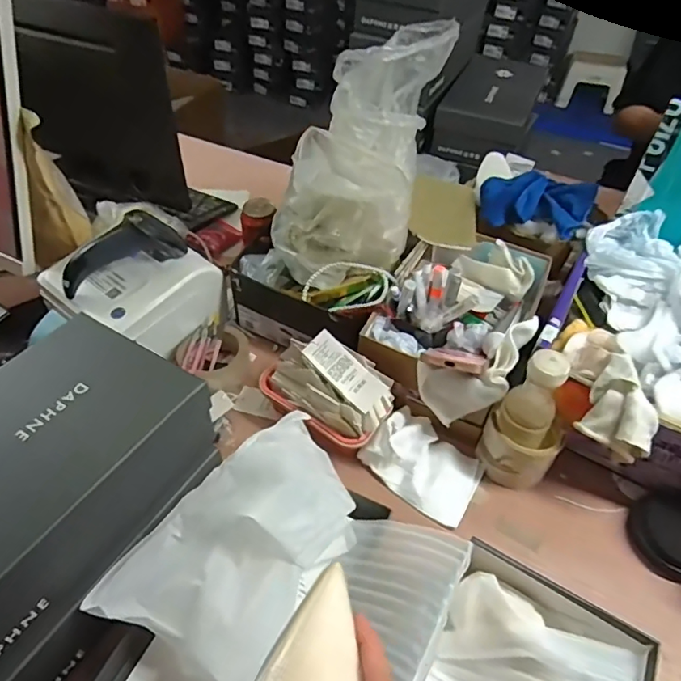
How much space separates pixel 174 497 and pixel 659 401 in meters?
0.532

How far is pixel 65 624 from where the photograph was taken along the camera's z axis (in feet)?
1.475

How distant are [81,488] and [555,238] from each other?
28.33 inches

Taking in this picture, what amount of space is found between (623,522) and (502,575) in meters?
0.202

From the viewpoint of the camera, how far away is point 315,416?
63.9 centimetres

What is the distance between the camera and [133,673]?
50.1 centimetres

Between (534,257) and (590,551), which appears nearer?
(590,551)

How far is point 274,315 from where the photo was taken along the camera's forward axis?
2.522ft

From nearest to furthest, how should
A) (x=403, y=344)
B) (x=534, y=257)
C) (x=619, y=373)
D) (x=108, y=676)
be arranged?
(x=108, y=676) < (x=619, y=373) < (x=403, y=344) < (x=534, y=257)

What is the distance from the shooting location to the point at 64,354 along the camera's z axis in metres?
0.510

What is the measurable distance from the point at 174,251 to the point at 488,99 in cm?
66.9

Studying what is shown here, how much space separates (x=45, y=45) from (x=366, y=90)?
0.436m

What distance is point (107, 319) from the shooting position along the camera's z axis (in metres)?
0.650

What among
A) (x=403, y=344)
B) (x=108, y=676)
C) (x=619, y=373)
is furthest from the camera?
(x=403, y=344)

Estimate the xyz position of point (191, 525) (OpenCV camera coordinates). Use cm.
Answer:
(-13.9, 17.2, 48.6)

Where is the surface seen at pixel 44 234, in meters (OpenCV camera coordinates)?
(-0.423, -0.151, 0.741)

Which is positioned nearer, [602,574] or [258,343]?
[602,574]

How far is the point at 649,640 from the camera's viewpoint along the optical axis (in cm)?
46.2

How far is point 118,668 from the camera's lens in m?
0.491

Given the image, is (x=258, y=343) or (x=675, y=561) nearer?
(x=675, y=561)

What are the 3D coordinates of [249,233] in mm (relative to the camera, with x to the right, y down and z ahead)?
(-149, -176, 853)

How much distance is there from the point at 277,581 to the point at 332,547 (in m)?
0.088

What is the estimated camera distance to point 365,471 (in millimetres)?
651
